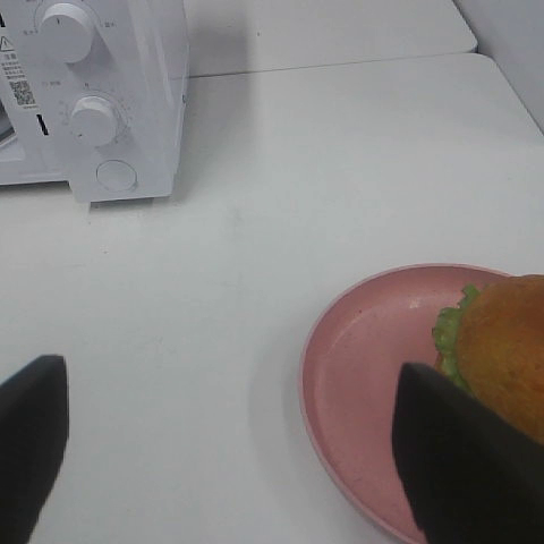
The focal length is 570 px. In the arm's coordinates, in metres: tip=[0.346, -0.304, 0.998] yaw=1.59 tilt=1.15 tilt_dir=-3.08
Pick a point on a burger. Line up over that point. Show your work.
Burger: at (525, 341)
Where the gripper would land: below the picture
Error right in the picture ≈ 0.145 m
Error up in the picture ≈ 0.119 m
Picture right, in the arm's axes = (cos(yaw), sin(yaw)) = (cos(1.59), sin(1.59)) = (-0.019, 1.000)
Picture up, in the arm's axes = (-sin(yaw), cos(yaw)) = (-1.000, -0.019)
Move = error right * picture right + error up * picture up = 0.145 * (-0.019, 1.000) + 0.119 * (-1.000, -0.019) = (-0.122, 0.143) m
Target = tip + move = (0.346, -0.304) + (-0.122, 0.143) = (0.224, -0.161) m
Distance to move = sqrt((-0.122)^2 + 0.143^2) = 0.188 m
Lined up before the move (within 0.02 m)? 0.188 >= 0.02, so no
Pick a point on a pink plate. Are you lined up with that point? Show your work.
Pink plate: at (360, 375)
Where the gripper would land: below the picture
Error right in the picture ≈ 0.070 m
Error up in the picture ≈ 0.152 m
Picture right, in the arm's axes = (cos(yaw), sin(yaw)) = (cos(1.59), sin(1.59)) = (-0.019, 1.000)
Picture up, in the arm's axes = (-sin(yaw), cos(yaw)) = (-1.000, -0.019)
Move = error right * picture right + error up * picture up = 0.070 * (-0.019, 1.000) + 0.152 * (-1.000, -0.019) = (-0.153, 0.067) m
Target = tip + move = (0.346, -0.304) + (-0.153, 0.067) = (0.193, -0.237) m
Distance to move = sqrt((-0.153)^2 + 0.067^2) = 0.167 m
Lined up (within 0.02 m)? 0.167 >= 0.02, so no
